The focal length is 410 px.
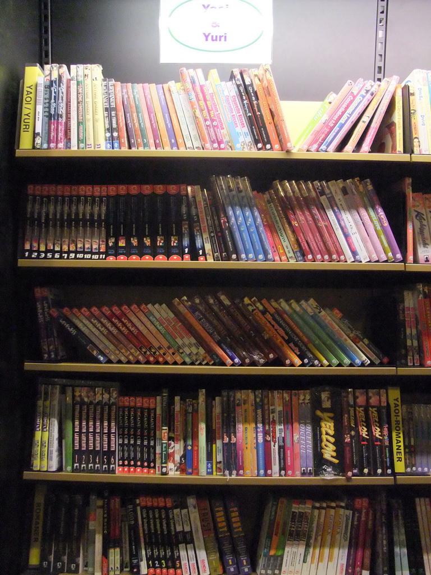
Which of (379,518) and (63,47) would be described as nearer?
(379,518)

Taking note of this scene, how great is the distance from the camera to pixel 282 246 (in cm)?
127

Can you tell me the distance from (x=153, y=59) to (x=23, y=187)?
68cm

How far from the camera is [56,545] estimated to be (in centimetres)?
126

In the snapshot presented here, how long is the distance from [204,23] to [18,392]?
1.46 metres

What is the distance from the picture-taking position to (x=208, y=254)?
1.25 metres

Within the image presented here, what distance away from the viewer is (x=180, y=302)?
128 cm

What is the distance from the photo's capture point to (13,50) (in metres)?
1.26

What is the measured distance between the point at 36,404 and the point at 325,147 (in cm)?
120

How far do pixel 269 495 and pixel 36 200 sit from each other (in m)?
1.20

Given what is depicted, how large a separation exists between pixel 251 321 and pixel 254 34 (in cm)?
108

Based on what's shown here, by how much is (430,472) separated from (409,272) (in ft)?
2.03

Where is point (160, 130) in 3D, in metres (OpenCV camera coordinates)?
(-0.17, -0.49, 1.27)

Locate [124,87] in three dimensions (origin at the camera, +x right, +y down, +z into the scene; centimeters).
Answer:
(-29, -63, 128)

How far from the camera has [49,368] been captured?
4.03ft

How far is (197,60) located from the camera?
152cm

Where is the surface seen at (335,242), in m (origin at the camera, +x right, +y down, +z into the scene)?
(0.37, -0.14, 1.28)

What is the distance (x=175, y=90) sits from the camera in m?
1.27

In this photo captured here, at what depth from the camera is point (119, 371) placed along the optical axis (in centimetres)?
123

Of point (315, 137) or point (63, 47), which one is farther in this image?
point (63, 47)

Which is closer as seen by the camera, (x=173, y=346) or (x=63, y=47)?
(x=173, y=346)
